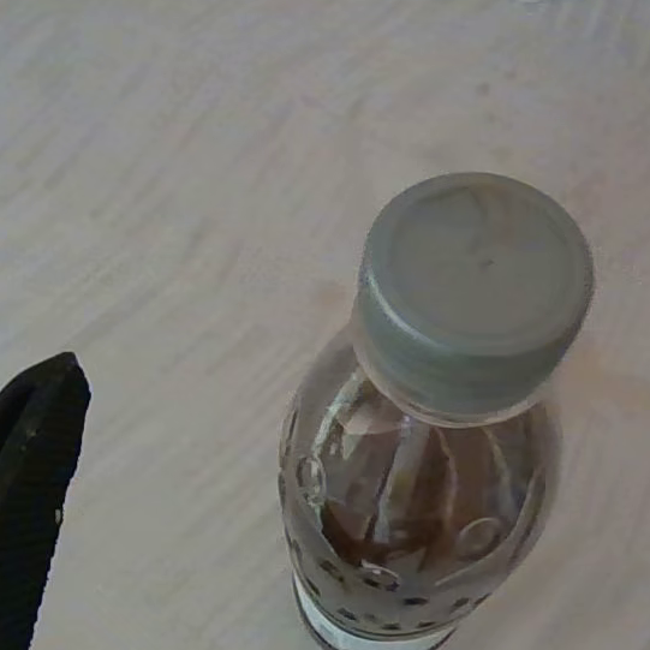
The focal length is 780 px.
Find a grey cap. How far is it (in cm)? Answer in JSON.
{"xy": [472, 303], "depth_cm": 10.1}
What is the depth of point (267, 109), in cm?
40.9
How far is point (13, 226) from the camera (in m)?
0.382
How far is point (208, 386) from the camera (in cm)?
34.5
